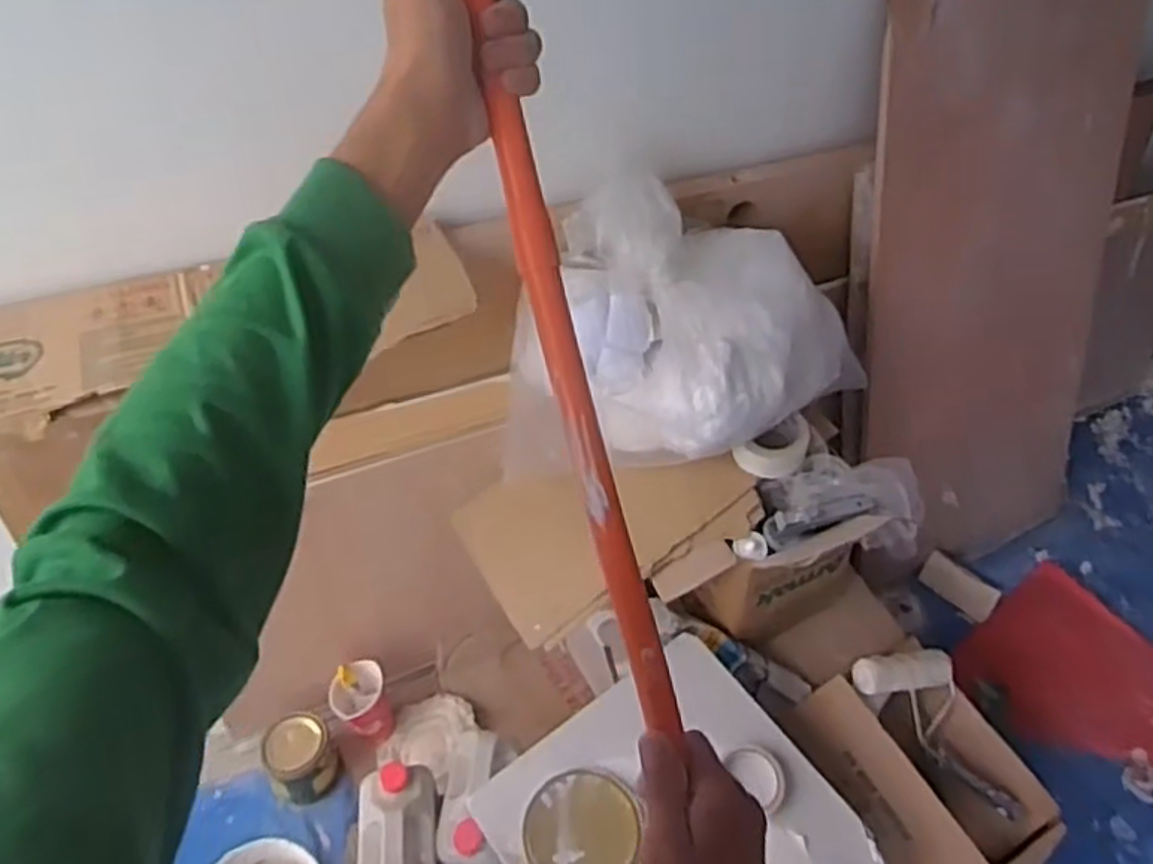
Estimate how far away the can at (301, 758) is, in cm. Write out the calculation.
Opposite edges: (283, 718), (318, 801)
True span ≈ 14.7 cm
Span in pixels = √((318 − 283)² + (801 − 718)²) = 90 px
Focal length ≈ 900 px
Distance from the camera = focal length × true span / span in pixels = 900 × 14.7 / 90 = 147.0 cm
